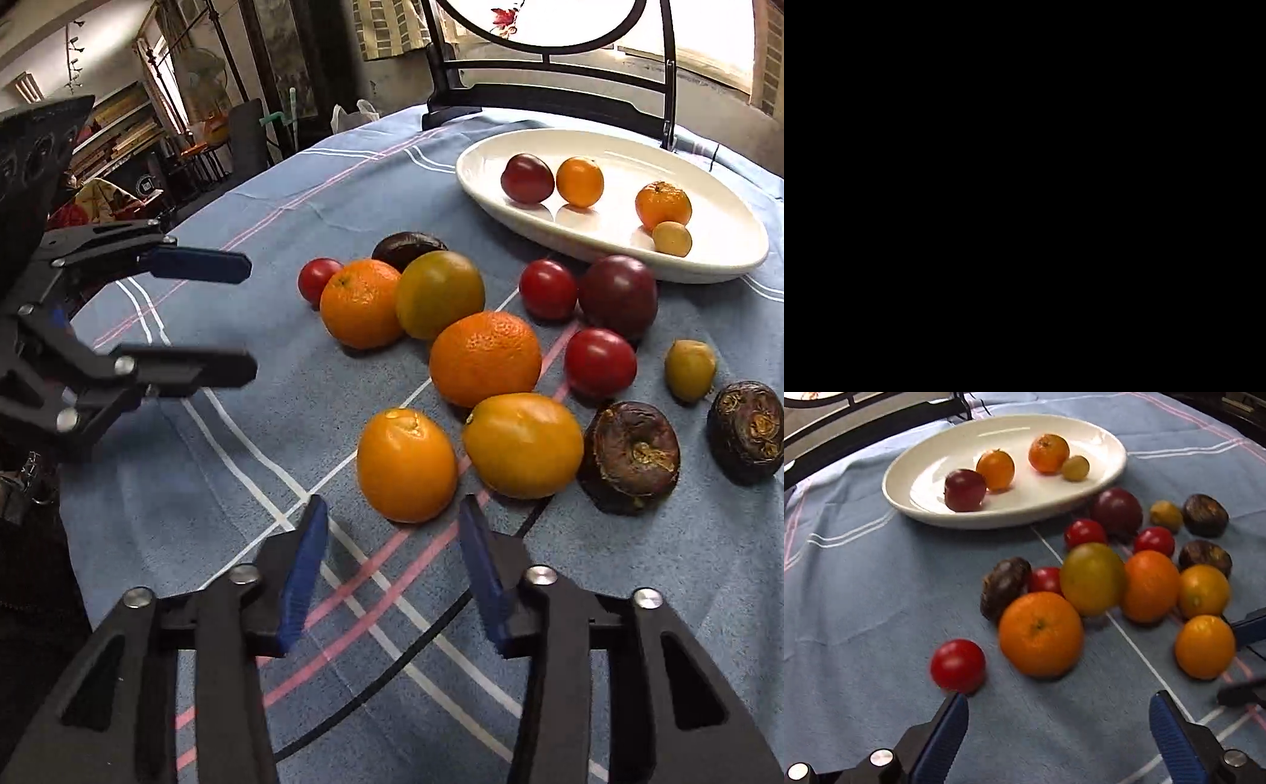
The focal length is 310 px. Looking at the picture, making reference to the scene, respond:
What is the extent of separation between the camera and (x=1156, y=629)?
18.0 cm

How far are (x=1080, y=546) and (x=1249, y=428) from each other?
3.606 feet

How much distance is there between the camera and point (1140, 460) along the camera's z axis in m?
0.341

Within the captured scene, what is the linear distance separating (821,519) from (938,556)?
194 mm

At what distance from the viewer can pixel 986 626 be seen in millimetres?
196

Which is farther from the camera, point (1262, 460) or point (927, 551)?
point (1262, 460)

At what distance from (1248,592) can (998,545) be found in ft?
0.662

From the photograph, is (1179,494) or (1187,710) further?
(1179,494)

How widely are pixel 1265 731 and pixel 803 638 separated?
1.060 ft

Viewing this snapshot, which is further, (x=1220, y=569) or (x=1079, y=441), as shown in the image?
(x=1079, y=441)

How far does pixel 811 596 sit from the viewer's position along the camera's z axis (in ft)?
0.747

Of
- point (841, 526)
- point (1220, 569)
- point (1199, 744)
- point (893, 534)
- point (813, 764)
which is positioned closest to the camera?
point (1199, 744)

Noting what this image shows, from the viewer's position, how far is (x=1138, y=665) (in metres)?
0.164

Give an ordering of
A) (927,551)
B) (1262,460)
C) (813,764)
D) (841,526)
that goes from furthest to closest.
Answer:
(1262,460), (841,526), (927,551), (813,764)

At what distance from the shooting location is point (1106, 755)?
0.434 feet

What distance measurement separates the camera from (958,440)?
0.377 m

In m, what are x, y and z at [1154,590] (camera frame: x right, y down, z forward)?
(0.073, 0.001, 0.166)

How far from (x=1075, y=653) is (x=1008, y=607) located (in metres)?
0.042

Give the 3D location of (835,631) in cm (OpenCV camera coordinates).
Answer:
(-14.4, 2.9, 20.2)

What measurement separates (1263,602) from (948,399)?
1.723 ft

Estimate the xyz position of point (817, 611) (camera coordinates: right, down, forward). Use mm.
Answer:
(-174, 14, 217)

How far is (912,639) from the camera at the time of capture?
0.193 metres

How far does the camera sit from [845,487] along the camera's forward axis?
368 mm
